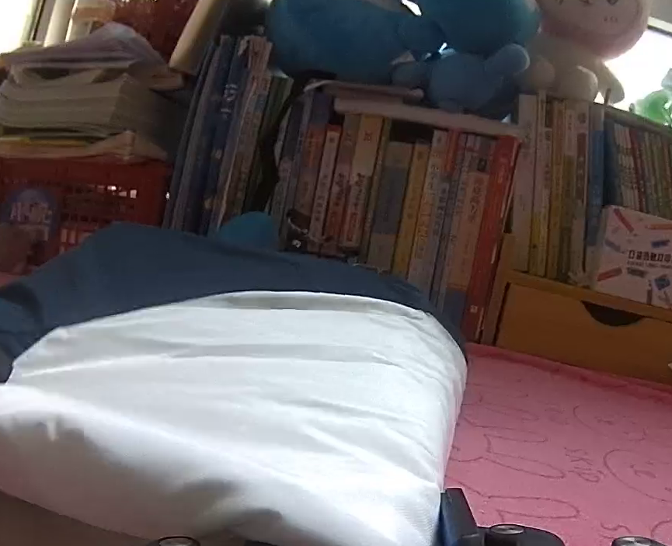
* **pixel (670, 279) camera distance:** 54.4 cm.
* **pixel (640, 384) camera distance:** 52.1 cm.
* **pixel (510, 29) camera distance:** 58.9 cm.
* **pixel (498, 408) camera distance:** 40.5 cm.
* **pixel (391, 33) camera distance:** 60.8 cm.
